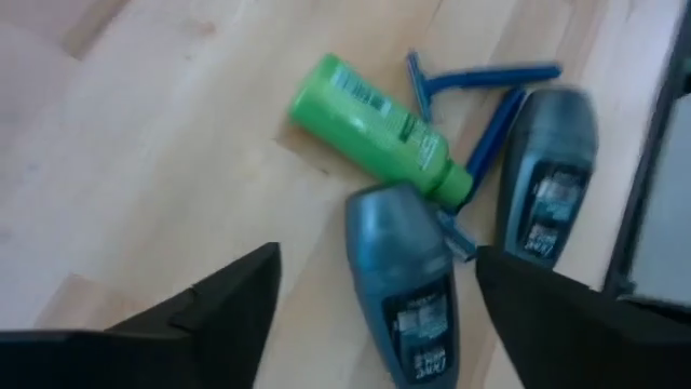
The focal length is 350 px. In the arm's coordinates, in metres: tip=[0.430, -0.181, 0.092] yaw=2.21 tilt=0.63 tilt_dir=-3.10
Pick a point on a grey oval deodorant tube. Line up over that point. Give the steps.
Grey oval deodorant tube: at (403, 283)
Where the gripper would land: (315, 258)
Gap right in the image ≈ 0.026 m
Gap up in the image ≈ -0.010 m
Image right, in the arm's axes = (cos(yaw), sin(yaw)) = (cos(2.21), sin(2.21)) = (-0.597, 0.803)
Image up, in the arm's axes = (-sin(yaw), cos(yaw)) = (-0.803, -0.597)
Move = gap right · image right + gap up · image up = 0.026 · (-0.597, 0.803) + (-0.010) · (-0.803, -0.597) = (-0.007, 0.027) m
New position = tip + move = (0.430, -0.181) + (-0.007, 0.027) = (0.423, -0.154) m
Distance to move = √((-0.007)² + 0.027²) = 0.028 m
Already lined up (within 0.02 m)? 0.028 ≥ 0.02, so no
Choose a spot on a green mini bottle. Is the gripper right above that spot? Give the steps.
Green mini bottle: at (373, 117)
Where the gripper would land: (315, 258)
Gap right in the image ≈ 0.017 m
Gap up in the image ≈ 0.065 m
Image right, in the arm's axes = (cos(yaw), sin(yaw)) = (cos(2.21), sin(2.21)) = (-0.597, 0.803)
Image up, in the arm's axes = (-sin(yaw), cos(yaw)) = (-0.803, -0.597)
Move = gap right · image right + gap up · image up = 0.017 · (-0.597, 0.803) + 0.065 · (-0.803, -0.597) = (-0.062, -0.025) m
New position = tip + move = (0.430, -0.181) + (-0.062, -0.025) = (0.368, -0.206) m
Distance to move = √((-0.062)² + (-0.025)²) = 0.067 m
Lined up (within 0.02 m)? 0.067 ≥ 0.02, so no
